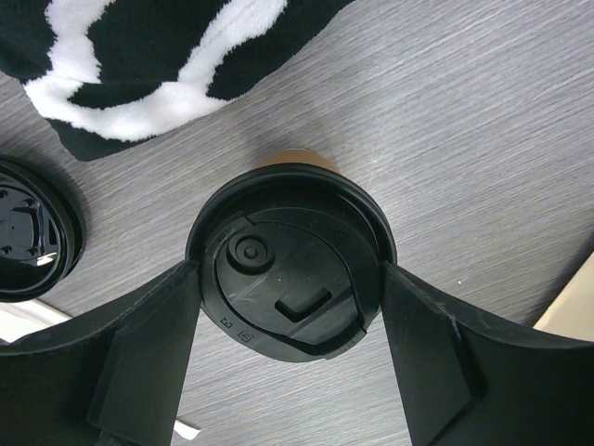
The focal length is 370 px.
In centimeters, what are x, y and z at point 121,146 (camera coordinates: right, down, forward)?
(-10.3, -4.6, 21.0)

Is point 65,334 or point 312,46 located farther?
point 312,46

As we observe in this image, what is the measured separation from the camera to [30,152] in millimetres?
225

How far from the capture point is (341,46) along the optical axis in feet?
0.65

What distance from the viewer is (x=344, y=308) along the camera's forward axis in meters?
0.15

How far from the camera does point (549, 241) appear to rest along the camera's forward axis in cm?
24.9

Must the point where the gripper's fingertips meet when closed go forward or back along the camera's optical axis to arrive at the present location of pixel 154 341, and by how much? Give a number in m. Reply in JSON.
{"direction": "back", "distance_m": 0.050}

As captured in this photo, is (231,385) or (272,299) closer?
(272,299)

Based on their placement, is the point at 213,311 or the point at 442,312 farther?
the point at 213,311

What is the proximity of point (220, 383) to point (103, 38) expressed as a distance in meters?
0.27

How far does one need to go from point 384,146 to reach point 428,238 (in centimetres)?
7.3

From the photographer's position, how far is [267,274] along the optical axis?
0.14 meters

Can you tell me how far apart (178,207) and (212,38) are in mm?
113

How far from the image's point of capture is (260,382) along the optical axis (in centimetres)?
31.0

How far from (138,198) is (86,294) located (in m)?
0.09

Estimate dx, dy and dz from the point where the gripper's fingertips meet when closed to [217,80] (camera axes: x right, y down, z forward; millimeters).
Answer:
(-37, -91, 33)

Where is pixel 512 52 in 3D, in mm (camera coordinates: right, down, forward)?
(118, -95, 199)

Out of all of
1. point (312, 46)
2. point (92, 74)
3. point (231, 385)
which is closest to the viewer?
point (92, 74)

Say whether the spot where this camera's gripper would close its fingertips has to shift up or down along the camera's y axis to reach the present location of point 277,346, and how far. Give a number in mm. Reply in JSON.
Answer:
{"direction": "down", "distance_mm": 34}

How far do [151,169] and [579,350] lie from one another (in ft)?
0.75

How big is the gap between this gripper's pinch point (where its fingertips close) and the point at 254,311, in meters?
0.02

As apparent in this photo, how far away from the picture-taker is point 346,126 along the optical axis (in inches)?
8.54

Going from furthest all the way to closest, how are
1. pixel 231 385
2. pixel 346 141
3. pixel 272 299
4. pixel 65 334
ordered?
pixel 231 385, pixel 346 141, pixel 272 299, pixel 65 334

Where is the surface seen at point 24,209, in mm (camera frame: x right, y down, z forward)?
(-170, -10, 224)

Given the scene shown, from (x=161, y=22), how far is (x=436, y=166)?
0.17 meters

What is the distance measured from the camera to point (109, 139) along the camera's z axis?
0.676 feet

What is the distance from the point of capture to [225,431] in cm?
34.0
